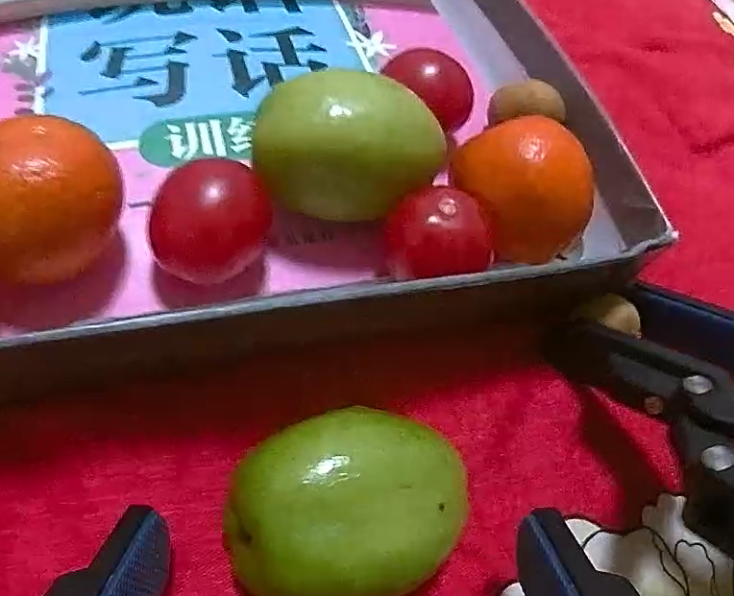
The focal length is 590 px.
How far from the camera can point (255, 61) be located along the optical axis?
187mm

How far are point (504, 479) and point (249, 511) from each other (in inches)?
2.79

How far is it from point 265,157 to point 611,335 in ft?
0.332

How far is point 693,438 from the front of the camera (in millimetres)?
115

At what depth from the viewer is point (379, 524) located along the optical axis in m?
0.105

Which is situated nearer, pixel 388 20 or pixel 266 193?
pixel 266 193

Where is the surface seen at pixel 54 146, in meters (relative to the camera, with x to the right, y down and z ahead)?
(-0.066, -0.034, 0.111)

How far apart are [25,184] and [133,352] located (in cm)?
4.3

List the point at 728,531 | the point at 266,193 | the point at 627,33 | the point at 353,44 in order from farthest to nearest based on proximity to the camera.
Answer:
the point at 627,33 > the point at 353,44 > the point at 266,193 > the point at 728,531

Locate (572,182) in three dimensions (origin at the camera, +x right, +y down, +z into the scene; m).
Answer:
(0.055, -0.032, 0.150)

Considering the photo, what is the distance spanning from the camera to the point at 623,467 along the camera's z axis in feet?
0.508

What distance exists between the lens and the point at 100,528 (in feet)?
0.367

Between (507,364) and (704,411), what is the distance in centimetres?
5.9

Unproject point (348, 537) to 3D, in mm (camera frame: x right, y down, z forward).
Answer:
(-3, 44, 103)

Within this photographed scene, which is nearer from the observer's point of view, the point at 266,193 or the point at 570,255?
the point at 266,193

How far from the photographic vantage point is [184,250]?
0.126 metres

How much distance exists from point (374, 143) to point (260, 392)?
2.55 inches

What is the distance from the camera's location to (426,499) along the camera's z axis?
0.111m

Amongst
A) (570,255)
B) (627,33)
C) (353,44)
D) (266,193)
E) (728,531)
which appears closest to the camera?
(728,531)

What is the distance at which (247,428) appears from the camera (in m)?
0.132

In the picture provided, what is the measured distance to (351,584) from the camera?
10.2 cm

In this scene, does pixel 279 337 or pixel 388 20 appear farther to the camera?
pixel 388 20

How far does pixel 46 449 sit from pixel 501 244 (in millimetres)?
124
